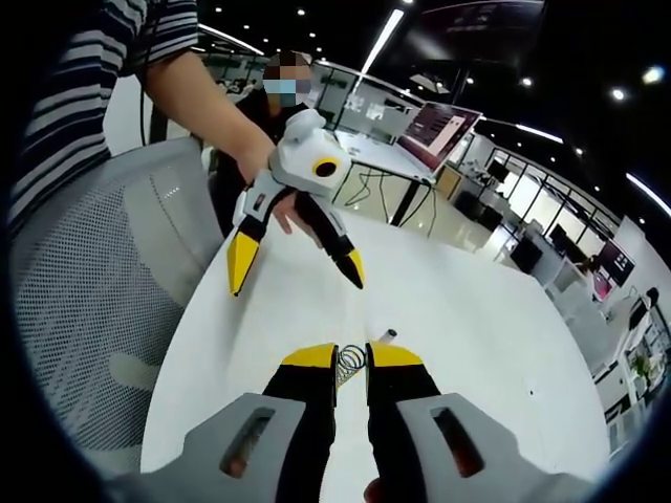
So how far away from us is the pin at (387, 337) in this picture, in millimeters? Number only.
224
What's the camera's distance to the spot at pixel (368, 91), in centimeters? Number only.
422.0
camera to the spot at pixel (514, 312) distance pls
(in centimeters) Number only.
46.4
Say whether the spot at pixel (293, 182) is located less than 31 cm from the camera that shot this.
yes
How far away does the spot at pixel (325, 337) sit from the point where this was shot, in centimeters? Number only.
25.5
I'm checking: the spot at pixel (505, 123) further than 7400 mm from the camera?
no
